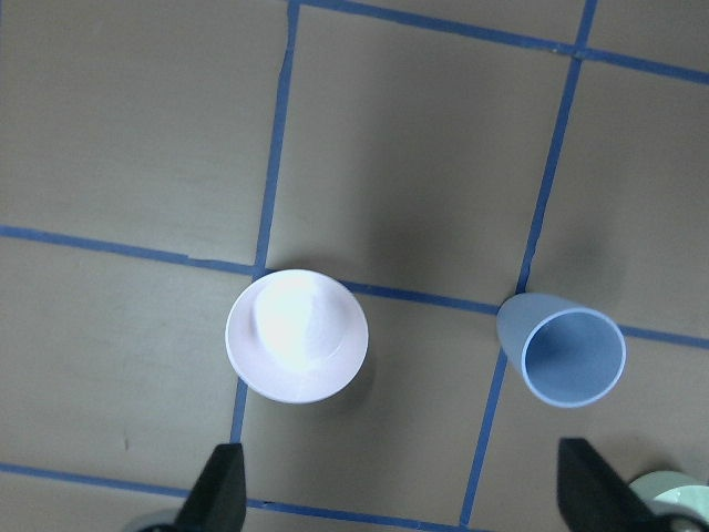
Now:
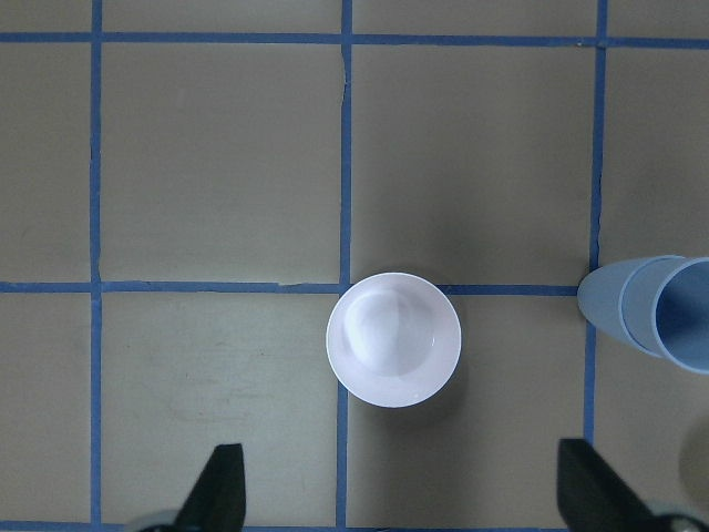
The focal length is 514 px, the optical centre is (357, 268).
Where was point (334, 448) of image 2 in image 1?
[227, 424]
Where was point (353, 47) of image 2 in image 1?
[302, 7]
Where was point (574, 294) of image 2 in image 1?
[494, 313]
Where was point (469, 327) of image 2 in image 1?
[383, 330]
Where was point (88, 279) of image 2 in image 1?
out of view
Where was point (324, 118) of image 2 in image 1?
[260, 82]
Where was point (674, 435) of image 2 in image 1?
hidden
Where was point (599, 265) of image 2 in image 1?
[525, 290]
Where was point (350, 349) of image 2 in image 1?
[256, 334]
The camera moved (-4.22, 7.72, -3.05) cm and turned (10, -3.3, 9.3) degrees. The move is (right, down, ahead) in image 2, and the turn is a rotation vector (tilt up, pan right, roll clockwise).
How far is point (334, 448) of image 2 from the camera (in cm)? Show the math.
In image 1: (227, 424)
Lens distortion: small
Corrected for the turn = (227, 424) rotated by (-10, 3.3, -9.3) degrees = (285, 544)
Parallax in y = 544 - 448 = 96 px
Pixels from centre = 544 - 268 = 276 px
Depth = (focal length · move down - pixels from centre · move ahead) / parallax = (514 · 7.72 - 276 · (-3.05)) / 96 = (3968.08 - (-841.8)) / 96 = 4809.88 / 96 = 50.1 cm
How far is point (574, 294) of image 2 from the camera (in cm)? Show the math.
In image 1: (494, 313)
Lens distortion: small
Corrected for the turn = (494, 313) rotated by (-10, 3.3, -9.3) degrees = (544, 380)
Parallax in y = 380 - 294 = 86 px
Pixels from centre = 380 - 268 = 112 px
Depth = (focal length · move down - pixels from centre · move ahead) / parallax = (514 · 7.72 - 112 · (-3.05)) / 86 = (3968.08 - (-341.6)) / 86 = 4309.68 / 86 = 50.1 cm
